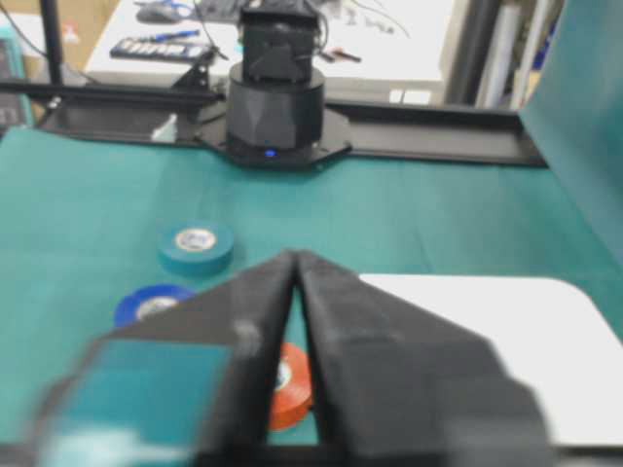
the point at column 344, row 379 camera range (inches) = 3.3
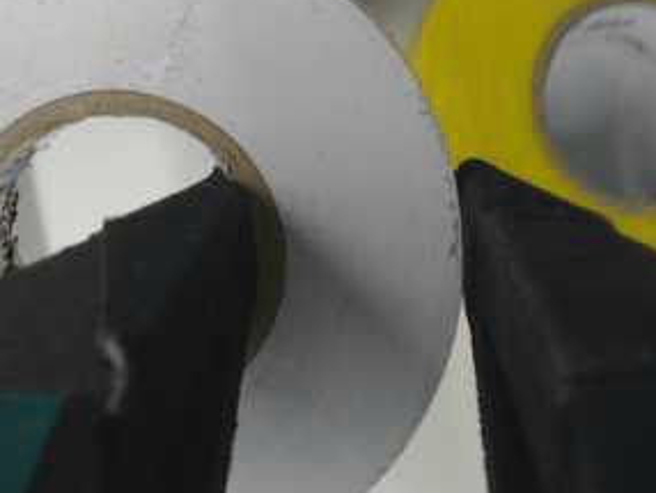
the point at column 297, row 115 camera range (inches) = 5.5
